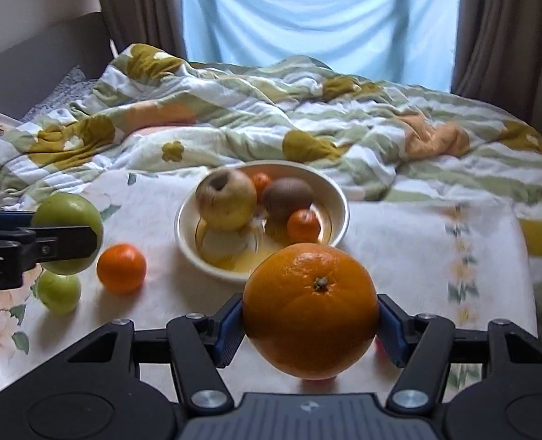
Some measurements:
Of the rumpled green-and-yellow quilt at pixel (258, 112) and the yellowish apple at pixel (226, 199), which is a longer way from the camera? rumpled green-and-yellow quilt
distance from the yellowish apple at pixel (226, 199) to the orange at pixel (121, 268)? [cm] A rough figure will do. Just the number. 13
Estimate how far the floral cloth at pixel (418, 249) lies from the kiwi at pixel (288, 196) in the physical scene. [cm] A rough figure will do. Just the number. 16
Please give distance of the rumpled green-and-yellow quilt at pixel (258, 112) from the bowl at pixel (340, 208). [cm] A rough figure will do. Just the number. 68
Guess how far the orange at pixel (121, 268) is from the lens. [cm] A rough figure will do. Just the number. 33
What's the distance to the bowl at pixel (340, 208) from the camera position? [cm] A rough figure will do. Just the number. 38
